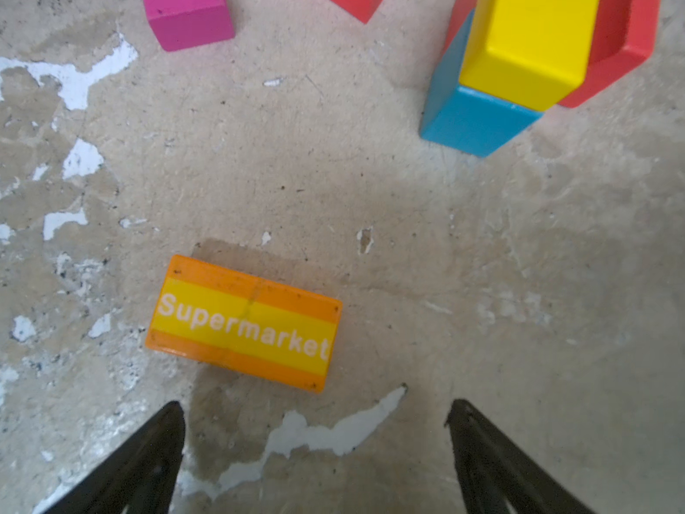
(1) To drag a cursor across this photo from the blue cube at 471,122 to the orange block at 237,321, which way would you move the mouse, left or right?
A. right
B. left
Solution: B. left
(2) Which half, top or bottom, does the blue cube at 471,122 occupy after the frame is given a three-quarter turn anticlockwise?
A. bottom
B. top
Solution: A. bottom
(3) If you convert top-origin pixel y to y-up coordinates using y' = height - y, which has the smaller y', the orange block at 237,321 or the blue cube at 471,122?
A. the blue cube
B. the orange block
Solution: B. the orange block
